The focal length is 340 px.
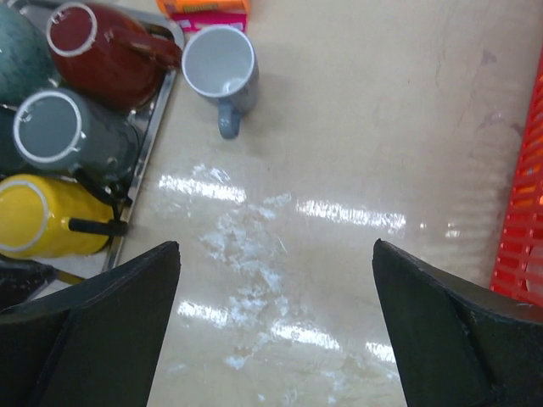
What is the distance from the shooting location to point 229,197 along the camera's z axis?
38.6cm

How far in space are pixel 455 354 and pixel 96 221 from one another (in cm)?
34.8

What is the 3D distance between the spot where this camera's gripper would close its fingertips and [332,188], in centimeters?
23.7

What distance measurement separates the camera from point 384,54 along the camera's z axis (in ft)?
1.244

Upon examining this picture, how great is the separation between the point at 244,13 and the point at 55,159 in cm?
26.5

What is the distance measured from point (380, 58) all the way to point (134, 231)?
35.0cm

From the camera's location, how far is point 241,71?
33.9 cm

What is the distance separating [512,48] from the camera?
364 mm

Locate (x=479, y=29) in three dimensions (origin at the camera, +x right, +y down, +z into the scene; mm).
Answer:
(226, -201, 369)

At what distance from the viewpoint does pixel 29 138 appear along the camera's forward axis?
12.60 inches

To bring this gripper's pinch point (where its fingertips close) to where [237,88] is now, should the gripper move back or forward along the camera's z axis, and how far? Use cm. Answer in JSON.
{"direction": "forward", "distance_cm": 15.4}

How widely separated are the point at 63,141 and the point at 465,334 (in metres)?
0.358

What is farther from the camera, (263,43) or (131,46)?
(263,43)

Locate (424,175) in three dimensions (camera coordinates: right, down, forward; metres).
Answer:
(0.160, -0.036, 0.364)

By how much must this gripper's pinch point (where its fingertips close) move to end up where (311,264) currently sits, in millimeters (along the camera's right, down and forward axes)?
(39, 45, 221)

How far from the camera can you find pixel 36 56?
37.1 centimetres

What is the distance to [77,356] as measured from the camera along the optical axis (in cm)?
7.4

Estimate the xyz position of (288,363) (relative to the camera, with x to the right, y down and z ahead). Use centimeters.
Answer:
(1.1, 17.0, 36.5)

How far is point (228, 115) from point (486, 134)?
0.912ft

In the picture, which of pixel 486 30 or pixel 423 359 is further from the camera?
pixel 486 30

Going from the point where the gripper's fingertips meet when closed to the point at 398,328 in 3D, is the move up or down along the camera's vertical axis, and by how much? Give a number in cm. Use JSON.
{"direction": "down", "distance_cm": 2.4}

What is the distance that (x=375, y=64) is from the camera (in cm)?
37.9

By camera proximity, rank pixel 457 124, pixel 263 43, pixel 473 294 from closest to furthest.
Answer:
pixel 473 294, pixel 457 124, pixel 263 43

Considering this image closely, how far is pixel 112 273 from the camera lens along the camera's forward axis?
0.104 m

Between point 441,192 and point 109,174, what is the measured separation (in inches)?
14.49

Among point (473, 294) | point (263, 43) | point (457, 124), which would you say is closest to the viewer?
point (473, 294)

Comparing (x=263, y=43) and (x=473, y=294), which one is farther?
(x=263, y=43)
